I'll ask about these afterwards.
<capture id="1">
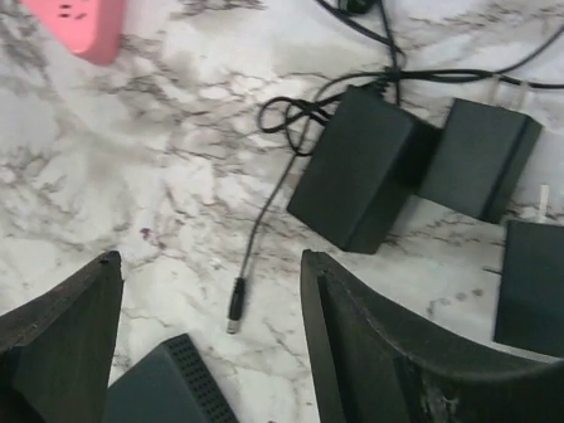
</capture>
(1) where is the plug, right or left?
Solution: right
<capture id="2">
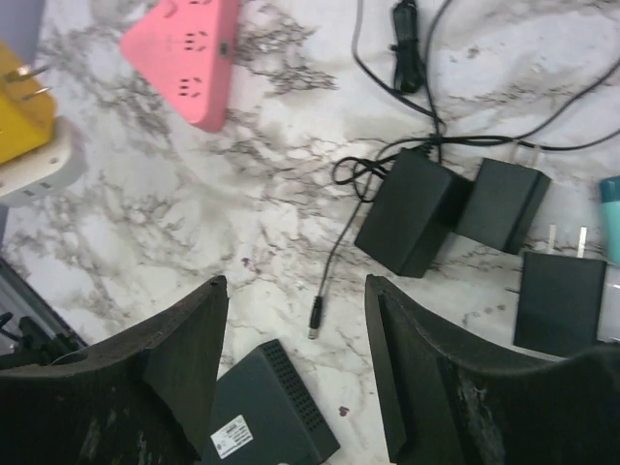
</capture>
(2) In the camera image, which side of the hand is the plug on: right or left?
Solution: right
